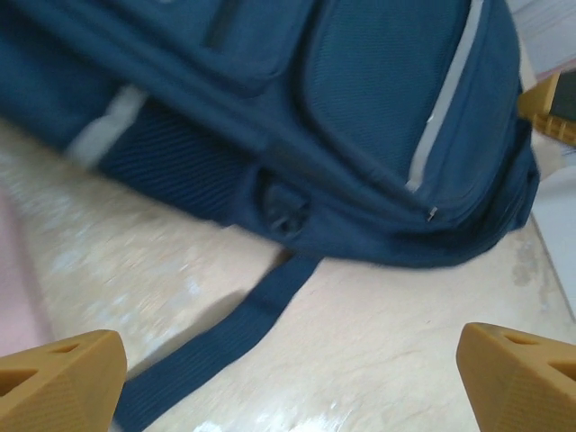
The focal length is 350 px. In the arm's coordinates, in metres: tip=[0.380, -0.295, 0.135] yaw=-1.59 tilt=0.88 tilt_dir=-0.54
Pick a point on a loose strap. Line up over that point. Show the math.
Loose strap: pixel (225, 333)
Where the gripper would land: (176, 327)
Error right in the image ≈ 0.026 m
Error up in the image ≈ -0.003 m
Image right, in the arm's axes = (cos(yaw), sin(yaw)) = (cos(-1.59), sin(-1.59)) = (-0.019, -1.000)
Image up, in the arm's axes = (-sin(yaw), cos(yaw)) = (1.000, -0.019)
Move = error right × image right + error up × image up = 0.026 × (-0.019, -1.000) + (-0.003) × (1.000, -0.019) = (-0.003, -0.026) m
Goal = tip + move = (0.380, -0.295) + (-0.003, -0.026) = (0.377, -0.321) m
Distance to move = √((-0.003)² + (-0.026)²) = 0.026 m
Lined up to begin with (within 0.02 m)? 0.026 ≥ 0.02, so no
